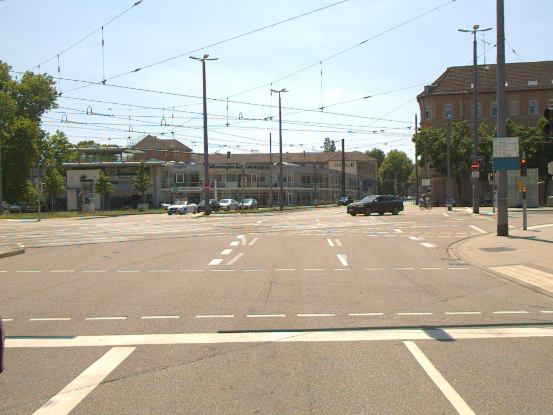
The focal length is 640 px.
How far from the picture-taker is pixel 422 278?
42.4ft

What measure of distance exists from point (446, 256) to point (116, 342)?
12944 millimetres

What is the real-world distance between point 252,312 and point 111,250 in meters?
11.9

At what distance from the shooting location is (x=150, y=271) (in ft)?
46.8

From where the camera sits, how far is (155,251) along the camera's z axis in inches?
761

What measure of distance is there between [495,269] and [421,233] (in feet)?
41.8

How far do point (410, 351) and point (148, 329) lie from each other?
10.2 ft

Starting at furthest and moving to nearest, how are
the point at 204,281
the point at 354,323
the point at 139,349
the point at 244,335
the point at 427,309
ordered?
the point at 204,281 → the point at 427,309 → the point at 354,323 → the point at 244,335 → the point at 139,349

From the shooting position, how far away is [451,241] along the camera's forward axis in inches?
907

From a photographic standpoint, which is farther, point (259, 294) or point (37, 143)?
point (37, 143)

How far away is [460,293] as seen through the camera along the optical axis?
10.7 meters

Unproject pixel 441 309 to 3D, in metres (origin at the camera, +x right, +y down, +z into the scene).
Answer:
(2.40, 1.41, 9.22)

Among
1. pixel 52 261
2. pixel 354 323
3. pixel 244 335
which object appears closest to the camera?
pixel 244 335

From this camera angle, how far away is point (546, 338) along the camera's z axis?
23.8 feet

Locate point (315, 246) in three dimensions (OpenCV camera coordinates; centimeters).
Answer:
(129, 123, 2113)

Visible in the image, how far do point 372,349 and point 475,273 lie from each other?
7931 mm

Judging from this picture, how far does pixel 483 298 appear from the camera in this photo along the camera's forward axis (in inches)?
399

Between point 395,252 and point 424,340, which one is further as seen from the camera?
point 395,252

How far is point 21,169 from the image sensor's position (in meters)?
75.4

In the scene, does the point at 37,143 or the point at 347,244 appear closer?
the point at 347,244

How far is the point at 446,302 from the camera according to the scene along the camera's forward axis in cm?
990

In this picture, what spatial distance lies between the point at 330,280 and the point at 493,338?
211 inches

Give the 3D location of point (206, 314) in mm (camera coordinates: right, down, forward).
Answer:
(-946, 1394, 8751)
